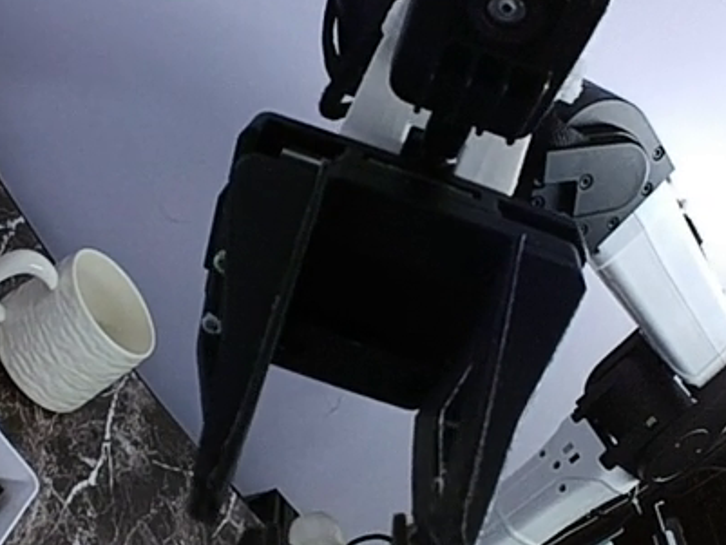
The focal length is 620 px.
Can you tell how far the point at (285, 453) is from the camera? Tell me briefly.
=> Estimated at 685 millimetres.
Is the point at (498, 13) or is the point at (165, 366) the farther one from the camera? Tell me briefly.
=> I think the point at (165, 366).
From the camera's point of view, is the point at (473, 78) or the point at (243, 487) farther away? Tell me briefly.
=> The point at (243, 487), it's more distant.
